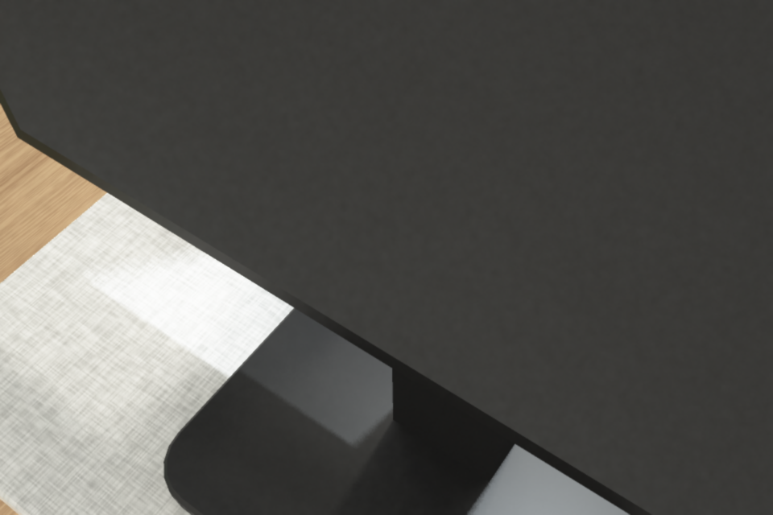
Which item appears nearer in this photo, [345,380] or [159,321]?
[345,380]

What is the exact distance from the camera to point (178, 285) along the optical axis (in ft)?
1.561

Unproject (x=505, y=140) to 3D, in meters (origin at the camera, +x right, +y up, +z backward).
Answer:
(0.030, 0.030, -0.213)

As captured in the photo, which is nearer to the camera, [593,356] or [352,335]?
[593,356]

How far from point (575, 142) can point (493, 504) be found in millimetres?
234

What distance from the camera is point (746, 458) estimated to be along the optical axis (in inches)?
9.55

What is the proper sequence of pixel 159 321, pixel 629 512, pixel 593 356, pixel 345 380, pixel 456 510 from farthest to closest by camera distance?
pixel 159 321 → pixel 345 380 → pixel 456 510 → pixel 629 512 → pixel 593 356

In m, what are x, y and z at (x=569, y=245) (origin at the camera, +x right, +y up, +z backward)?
(0.049, 0.003, -0.226)

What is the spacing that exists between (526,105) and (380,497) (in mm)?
242

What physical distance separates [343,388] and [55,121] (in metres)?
0.186

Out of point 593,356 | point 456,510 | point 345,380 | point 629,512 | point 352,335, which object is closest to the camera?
point 593,356

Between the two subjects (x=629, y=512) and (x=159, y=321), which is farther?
(x=159, y=321)

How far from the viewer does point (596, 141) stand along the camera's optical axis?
7.66 inches

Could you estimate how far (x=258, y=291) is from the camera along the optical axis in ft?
1.549

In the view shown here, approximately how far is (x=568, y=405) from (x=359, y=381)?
16.2 centimetres

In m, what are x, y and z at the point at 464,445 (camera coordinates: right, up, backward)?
(0.035, -0.085, -0.382)

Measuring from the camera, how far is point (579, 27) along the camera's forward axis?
0.176 metres

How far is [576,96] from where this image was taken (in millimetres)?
189

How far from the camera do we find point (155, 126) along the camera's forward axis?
1.075 feet

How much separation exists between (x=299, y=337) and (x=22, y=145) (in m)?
1.154

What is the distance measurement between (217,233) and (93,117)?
0.234 feet

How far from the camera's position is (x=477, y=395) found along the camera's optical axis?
0.318 metres

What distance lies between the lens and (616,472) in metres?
0.294
